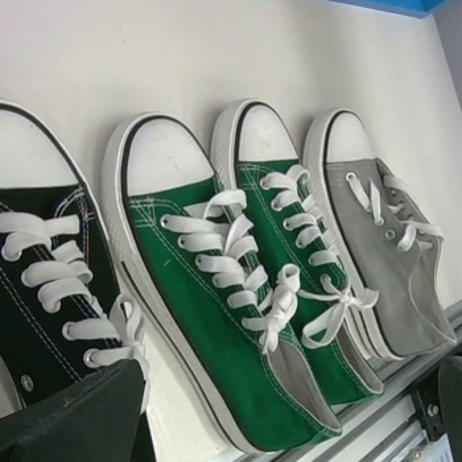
[request] how far ahead along the gripper direction is the green shoe located at (x=254, y=151)
Use cm. Round it.
[reply] Approximately 27 centimeters.
[request] Relative to my fingertips, how far to the side is the green shoe located at (x=254, y=151), in cm? Round it.
[reply] Left by 3 centimeters.
[request] Is the grey sneaker located at (x=388, y=243) positioned to the left or right of the gripper in this frame?
[reply] Right.
[request] how far from the black shoe located at (x=21, y=240) are the gripper tips right now
Use cm. Round it.
[reply] Approximately 17 centimeters.
